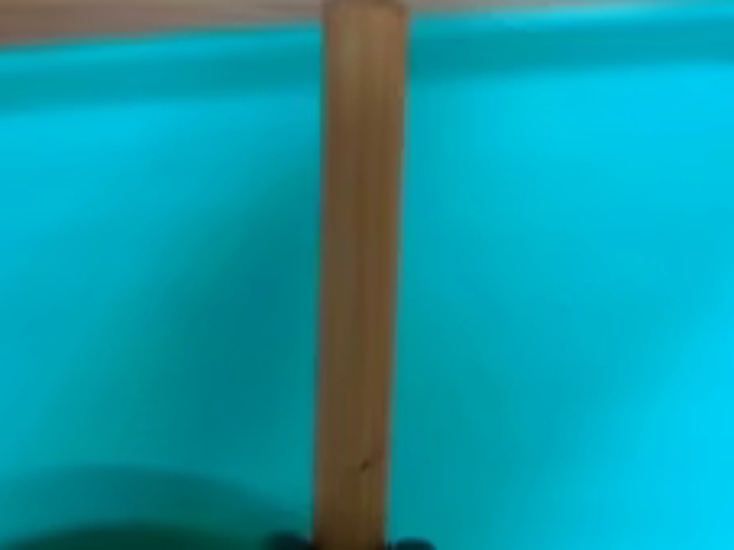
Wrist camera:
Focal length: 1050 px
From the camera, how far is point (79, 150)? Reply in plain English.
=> Looking through the camera, point (79, 150) is about 0.259m away.
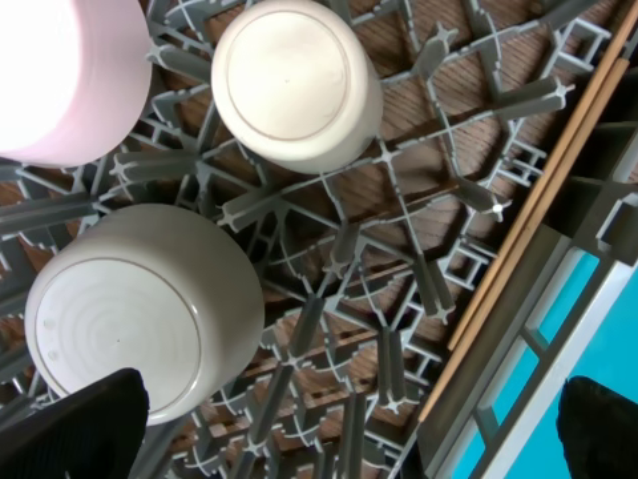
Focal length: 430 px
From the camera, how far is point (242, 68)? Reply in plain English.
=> Looking through the camera, point (242, 68) is about 0.155m away.
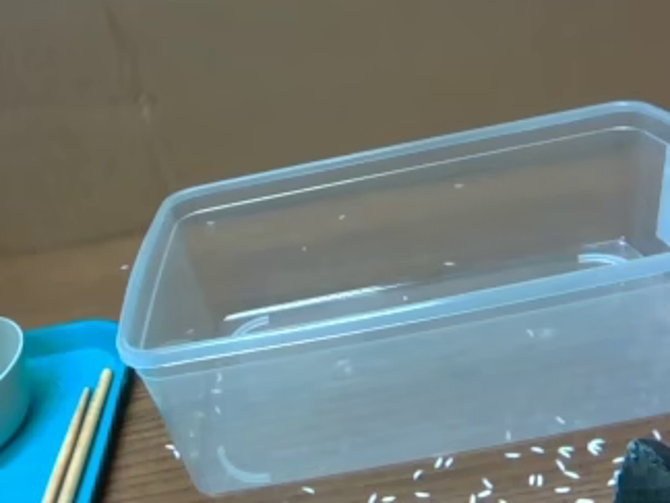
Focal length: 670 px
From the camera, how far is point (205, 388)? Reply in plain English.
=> Looking through the camera, point (205, 388) is about 0.296m away.
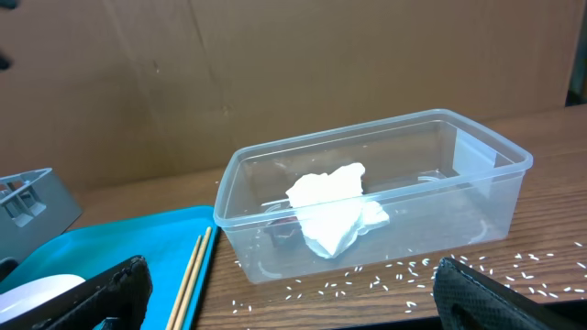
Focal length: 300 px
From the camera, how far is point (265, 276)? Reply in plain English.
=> Looking through the camera, point (265, 276) is about 0.333m away.
